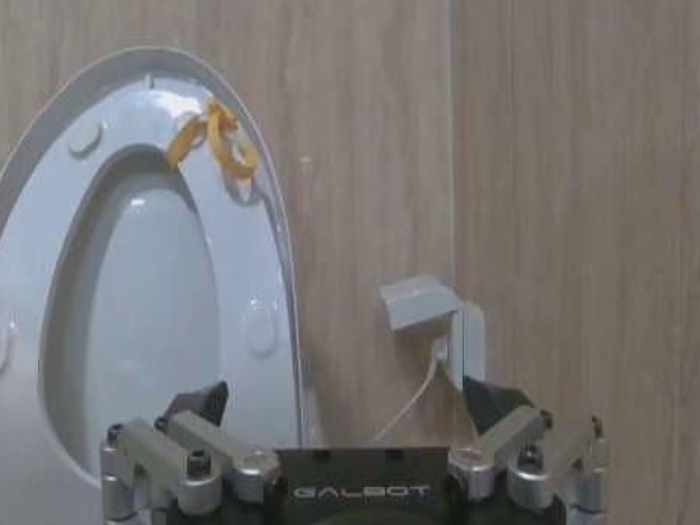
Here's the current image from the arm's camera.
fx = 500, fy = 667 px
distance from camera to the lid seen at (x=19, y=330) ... 537 mm.
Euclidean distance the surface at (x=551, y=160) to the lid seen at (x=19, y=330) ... 623 mm.
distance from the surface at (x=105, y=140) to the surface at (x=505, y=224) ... 538 mm.
